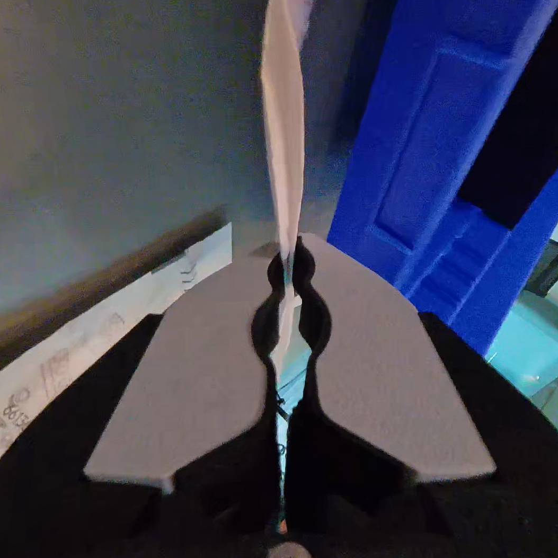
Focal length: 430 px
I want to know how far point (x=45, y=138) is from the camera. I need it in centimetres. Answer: 11.3 cm
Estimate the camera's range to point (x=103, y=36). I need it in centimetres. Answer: 10.8 cm
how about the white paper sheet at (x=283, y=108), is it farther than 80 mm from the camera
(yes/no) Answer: Yes
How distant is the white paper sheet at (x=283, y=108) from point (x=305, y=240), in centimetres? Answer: 3.6 cm
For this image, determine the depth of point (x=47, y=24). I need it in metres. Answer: 0.098 m
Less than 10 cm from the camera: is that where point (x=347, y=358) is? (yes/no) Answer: Yes
